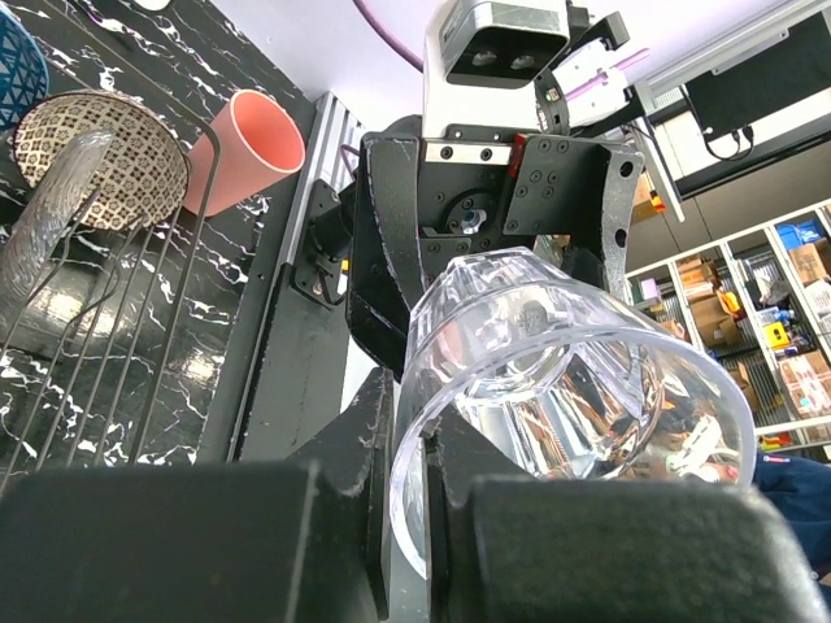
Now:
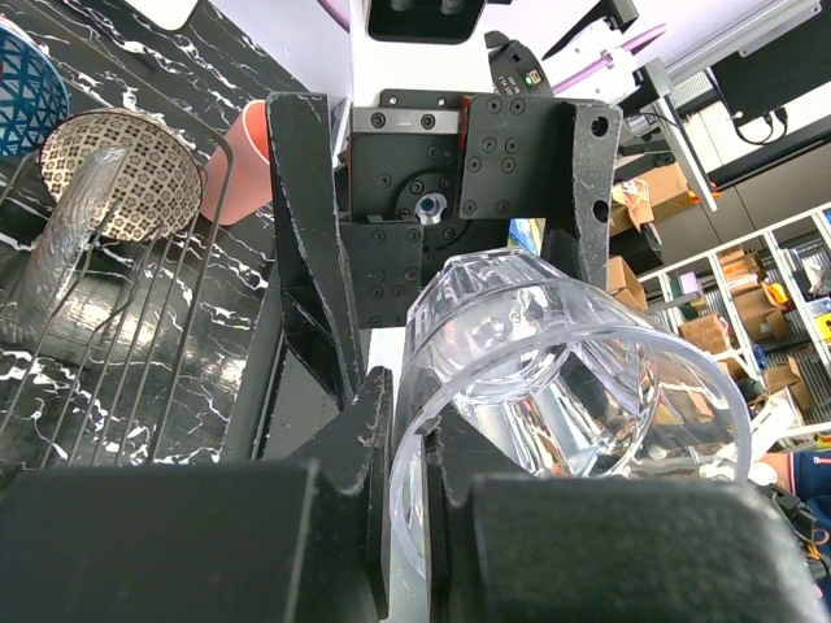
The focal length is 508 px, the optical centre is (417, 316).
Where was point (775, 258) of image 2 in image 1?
[730, 268]
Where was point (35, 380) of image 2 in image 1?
[3, 374]
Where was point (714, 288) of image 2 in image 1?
[672, 295]
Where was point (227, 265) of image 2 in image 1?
[207, 258]
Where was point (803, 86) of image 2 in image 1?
[769, 106]
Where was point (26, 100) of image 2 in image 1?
[1, 75]
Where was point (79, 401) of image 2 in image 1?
[51, 396]
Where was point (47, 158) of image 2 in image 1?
[22, 139]
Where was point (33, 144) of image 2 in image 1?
[6, 123]
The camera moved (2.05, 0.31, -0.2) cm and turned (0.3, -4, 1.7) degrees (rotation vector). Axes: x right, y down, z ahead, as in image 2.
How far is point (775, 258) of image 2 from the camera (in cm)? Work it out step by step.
Same point in image 1: (730, 268)
Lens distortion: small
With the camera's turn undone = (730, 268) rotated by (-0.3, 4, -1.7) degrees = (779, 258)
Disparity in x = 779 − 775 = 4 px, too small to triangulate
Depth ≈ 378.6 cm
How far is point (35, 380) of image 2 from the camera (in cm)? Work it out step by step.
Same point in image 1: (3, 374)
Lens distortion: small
With the camera's turn undone = (3, 374) rotated by (-0.3, 4, -1.7) degrees = (60, 385)
Disparity in x = 60 − 35 = 25 px
Pixels from centre = 60 − 417 = -357 px
Depth = (focal length × move right − pixels from centre × move ahead) / disparity = (508 × 2.05 − (-357) × (-0.2)) / 25 = (1041.4 − 71.4) / 25 = 970 / 25 = 38.8 cm
